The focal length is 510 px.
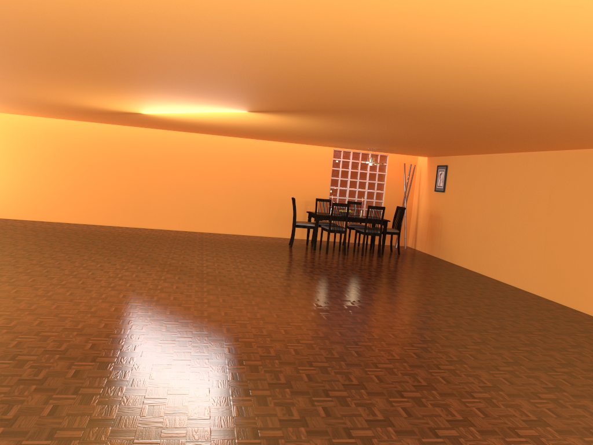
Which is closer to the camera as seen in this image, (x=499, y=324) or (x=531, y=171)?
(x=499, y=324)

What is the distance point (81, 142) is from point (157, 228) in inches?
75.5

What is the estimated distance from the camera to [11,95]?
5.39 meters

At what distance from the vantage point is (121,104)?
207 inches

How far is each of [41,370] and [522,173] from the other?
5.91m

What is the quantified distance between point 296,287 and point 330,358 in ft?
6.73

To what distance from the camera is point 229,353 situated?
10.5 ft

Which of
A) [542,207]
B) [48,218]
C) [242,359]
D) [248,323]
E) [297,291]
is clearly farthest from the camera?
[48,218]

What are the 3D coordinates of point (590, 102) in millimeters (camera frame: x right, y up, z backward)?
(1705, 694, -2979)

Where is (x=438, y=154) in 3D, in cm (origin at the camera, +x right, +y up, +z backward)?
(235, 112, -852)

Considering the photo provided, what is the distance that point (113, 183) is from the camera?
8.87m

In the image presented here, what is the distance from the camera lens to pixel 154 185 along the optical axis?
29.5 feet

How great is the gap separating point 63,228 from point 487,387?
7.02m

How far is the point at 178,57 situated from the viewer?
276 cm

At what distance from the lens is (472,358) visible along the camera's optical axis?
354 cm

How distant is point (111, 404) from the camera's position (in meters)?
2.40

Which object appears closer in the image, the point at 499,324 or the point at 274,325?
the point at 274,325

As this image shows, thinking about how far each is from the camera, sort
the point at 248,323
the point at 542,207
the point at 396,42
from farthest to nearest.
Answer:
the point at 542,207, the point at 248,323, the point at 396,42

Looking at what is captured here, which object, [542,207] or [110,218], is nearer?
[542,207]

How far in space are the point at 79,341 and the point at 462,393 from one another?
2.31 metres

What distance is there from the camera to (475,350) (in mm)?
3742

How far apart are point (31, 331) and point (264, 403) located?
1.71 metres

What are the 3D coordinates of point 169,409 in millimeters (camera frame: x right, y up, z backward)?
(-591, -874, -2397)
